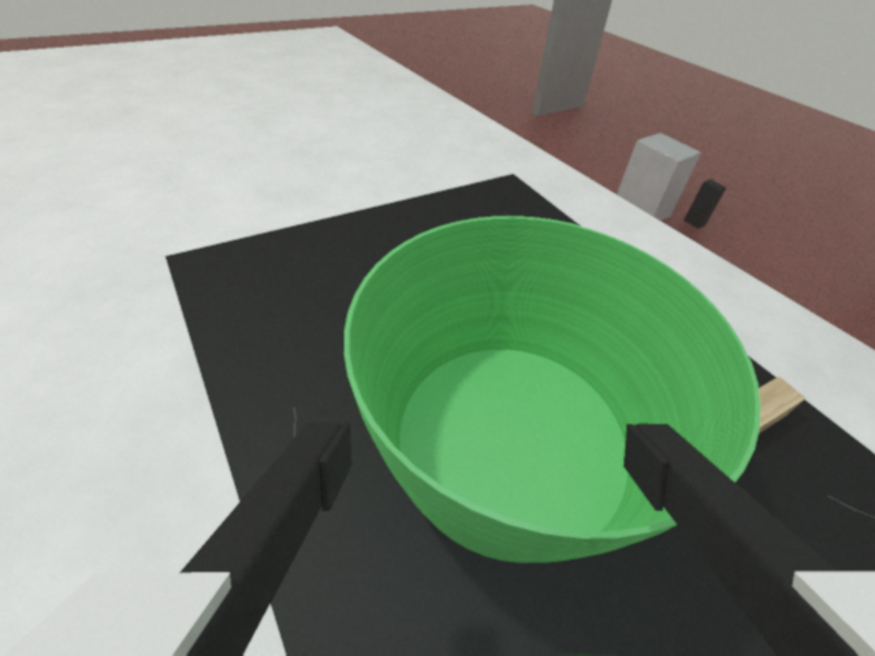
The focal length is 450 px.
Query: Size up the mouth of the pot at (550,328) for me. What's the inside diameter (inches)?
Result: around 7.9 in
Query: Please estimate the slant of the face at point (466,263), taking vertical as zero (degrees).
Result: around 10°
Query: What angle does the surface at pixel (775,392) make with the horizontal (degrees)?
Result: around 0°
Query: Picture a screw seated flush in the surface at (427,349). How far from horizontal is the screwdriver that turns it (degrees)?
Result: around 15°
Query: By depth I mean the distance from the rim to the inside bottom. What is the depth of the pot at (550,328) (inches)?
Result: around 4.2 in
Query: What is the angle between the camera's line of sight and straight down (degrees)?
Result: around 43°
